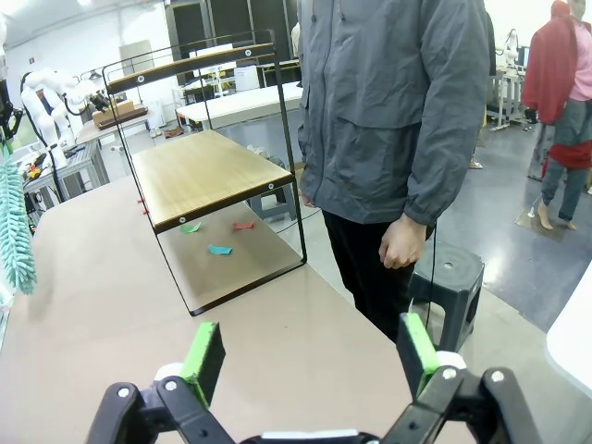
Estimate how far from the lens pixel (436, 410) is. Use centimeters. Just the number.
7.8

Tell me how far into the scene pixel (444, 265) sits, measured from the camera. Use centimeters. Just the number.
113.1

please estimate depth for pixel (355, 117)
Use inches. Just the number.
22.3

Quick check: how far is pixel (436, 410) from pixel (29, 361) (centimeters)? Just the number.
61.0

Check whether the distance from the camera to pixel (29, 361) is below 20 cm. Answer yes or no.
no

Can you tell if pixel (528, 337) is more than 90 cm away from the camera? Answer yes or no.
yes

